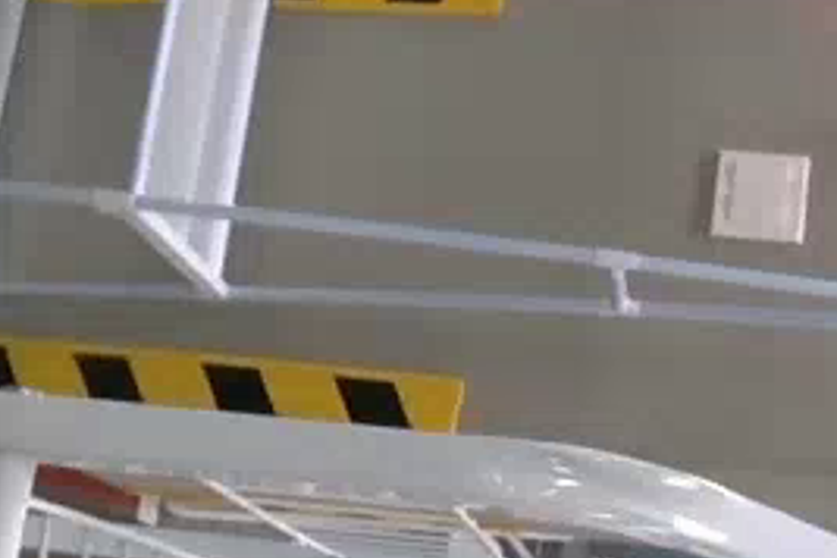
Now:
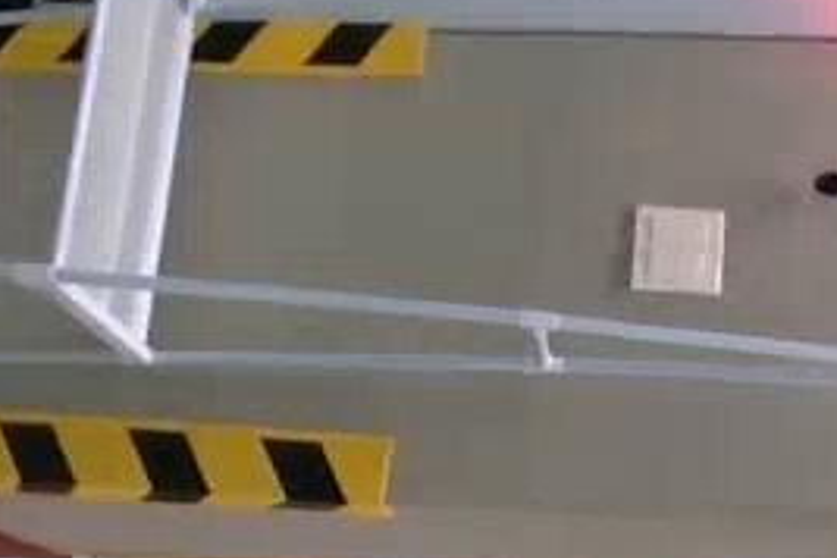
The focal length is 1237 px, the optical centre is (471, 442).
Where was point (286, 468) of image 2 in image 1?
[358, 404]
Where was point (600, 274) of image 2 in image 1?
[678, 219]
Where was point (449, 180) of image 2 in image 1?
[528, 120]
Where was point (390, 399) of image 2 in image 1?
[462, 340]
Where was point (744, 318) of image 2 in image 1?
[826, 264]
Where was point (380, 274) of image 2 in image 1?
[456, 214]
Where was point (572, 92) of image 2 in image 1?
[656, 32]
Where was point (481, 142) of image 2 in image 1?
[561, 82]
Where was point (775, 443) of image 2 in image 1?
out of view
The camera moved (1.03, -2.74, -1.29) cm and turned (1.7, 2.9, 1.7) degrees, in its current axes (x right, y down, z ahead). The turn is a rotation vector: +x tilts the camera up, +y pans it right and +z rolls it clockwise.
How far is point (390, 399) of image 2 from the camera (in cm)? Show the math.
Same point in image 1: (462, 340)
Lens distortion: small
Without the rotation = (462, 340) rotated by (-1.7, -2.9, -1.7) degrees = (397, 378)
Shift in y = 378 - 399 = -21 px
Pixels from centre = 378 - 442 = -64 px
Depth = (focal length * move down - pixels from centre * move ahead) / shift = (1237 * (-2.74) - (-64) * (-1.29)) / (-21) = (-3389.38 - 82.56) / (-21) = -3471.94 / (-21) = 165.3 cm
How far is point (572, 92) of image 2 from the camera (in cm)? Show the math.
Same point in image 1: (656, 32)
Lens distortion: small
Without the rotation = (656, 32) rotated by (-1.7, -2.9, -1.7) degrees = (580, 70)
Shift in y = 70 - 92 = -22 px
Pixels from centre = 70 - 442 = -372 px
Depth = (focal length * move down - pixels from centre * move ahead) / shift = (1237 * (-2.74) - (-372) * (-1.29)) / (-22) = (-3389.38 - 479.88) / (-22) = -3869.26 / (-22) = 175.9 cm
